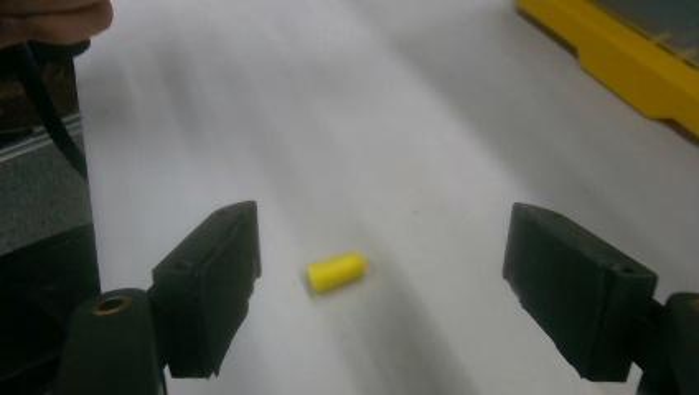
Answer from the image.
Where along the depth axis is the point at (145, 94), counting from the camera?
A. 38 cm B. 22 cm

B

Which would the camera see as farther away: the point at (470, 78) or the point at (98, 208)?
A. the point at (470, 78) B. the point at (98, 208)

A

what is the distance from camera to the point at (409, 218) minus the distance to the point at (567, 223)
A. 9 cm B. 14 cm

A

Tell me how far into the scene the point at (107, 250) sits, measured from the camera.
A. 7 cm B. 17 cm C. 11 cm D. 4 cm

B

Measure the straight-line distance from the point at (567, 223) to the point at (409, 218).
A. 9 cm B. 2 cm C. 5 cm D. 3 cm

A

